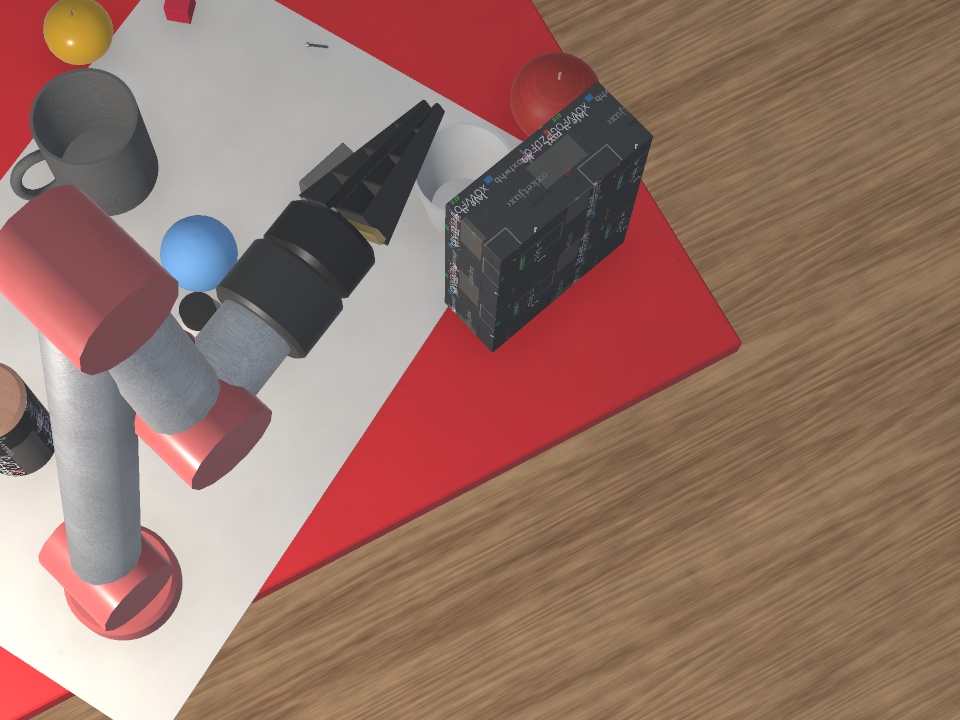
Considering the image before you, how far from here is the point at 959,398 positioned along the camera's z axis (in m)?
2.304

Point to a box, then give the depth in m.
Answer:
[543, 215], 1.267 m

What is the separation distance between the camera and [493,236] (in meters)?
1.261

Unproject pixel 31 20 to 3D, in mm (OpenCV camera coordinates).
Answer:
(-419, -317, 1556)

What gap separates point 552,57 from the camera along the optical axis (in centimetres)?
147.7

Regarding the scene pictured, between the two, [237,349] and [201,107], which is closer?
[237,349]

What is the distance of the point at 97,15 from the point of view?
59.08 inches

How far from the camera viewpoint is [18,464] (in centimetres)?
138.2

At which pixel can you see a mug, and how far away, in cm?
(91,132), 151.5 cm

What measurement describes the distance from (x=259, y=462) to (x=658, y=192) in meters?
1.110

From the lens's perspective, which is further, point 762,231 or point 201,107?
point 762,231

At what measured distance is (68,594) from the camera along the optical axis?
1.354 metres

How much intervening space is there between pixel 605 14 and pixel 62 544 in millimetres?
1460

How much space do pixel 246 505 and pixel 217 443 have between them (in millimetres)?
390

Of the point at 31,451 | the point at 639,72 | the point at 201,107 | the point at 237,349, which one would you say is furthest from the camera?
the point at 639,72

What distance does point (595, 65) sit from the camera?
2.451m

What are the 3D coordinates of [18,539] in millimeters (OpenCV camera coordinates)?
(-388, 151, 1402)

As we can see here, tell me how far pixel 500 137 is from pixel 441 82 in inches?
5.54

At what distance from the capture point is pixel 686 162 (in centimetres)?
240.6
